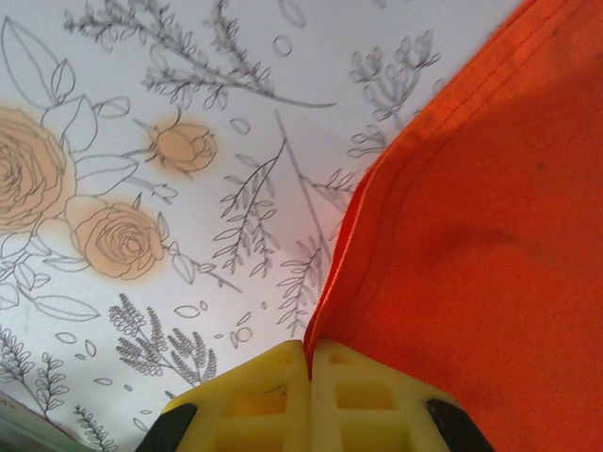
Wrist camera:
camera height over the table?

13.3 cm

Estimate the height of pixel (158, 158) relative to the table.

0.0 cm

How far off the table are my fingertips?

5.1 cm

